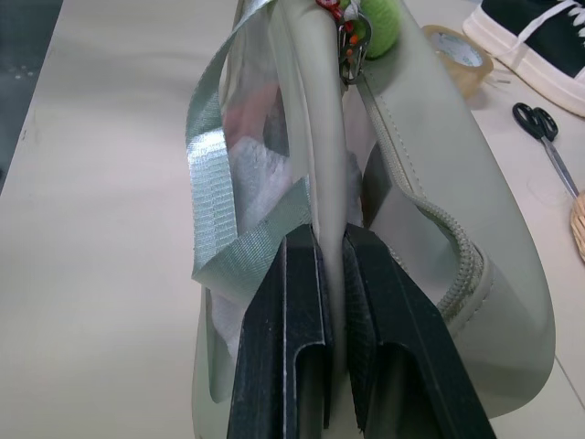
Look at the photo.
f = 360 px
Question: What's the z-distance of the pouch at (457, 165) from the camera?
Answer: Roughly 4.3 in from the viewpoint.

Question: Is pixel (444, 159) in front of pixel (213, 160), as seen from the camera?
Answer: yes

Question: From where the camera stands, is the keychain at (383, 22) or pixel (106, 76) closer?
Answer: The keychain at (383, 22) is closest.

